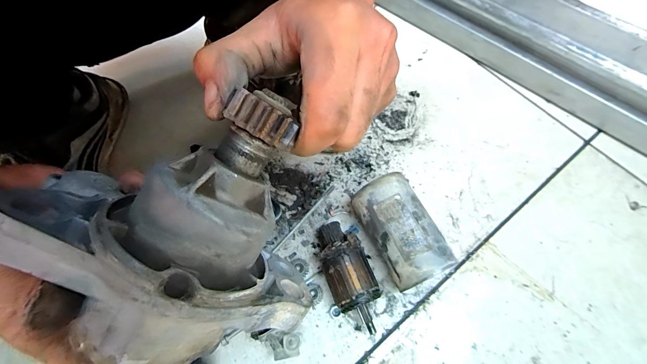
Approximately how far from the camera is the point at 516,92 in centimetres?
43.3

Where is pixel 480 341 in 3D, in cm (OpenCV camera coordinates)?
(15.4, 15.6, 28.8)

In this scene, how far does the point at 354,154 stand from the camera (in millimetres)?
382

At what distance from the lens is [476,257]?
0.325m

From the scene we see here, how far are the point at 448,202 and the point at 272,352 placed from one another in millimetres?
254

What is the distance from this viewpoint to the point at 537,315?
0.981ft

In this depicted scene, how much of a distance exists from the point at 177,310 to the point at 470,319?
0.294 m

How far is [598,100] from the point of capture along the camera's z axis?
0.384 metres

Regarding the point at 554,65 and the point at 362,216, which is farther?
the point at 554,65

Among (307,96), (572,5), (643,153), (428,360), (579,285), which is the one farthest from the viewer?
(643,153)

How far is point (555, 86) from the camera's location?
16.01 inches

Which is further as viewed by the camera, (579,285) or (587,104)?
(587,104)

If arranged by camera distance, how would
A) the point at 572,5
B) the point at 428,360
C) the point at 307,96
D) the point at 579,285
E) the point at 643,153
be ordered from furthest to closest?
the point at 643,153, the point at 572,5, the point at 579,285, the point at 428,360, the point at 307,96

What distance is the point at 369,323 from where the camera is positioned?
27.2 cm

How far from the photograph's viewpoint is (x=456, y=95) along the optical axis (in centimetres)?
43.5

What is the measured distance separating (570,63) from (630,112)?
9.4 centimetres

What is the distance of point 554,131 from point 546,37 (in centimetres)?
12.4

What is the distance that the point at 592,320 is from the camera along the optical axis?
297 millimetres

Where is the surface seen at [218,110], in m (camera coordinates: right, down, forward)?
(-0.044, -0.030, 0.125)

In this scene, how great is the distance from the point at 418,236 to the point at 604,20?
1.101 feet

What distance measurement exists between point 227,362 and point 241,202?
0.233 metres

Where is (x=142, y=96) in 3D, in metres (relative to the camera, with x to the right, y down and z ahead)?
(-0.262, -0.124, 0.428)

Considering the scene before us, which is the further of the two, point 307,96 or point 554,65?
point 554,65
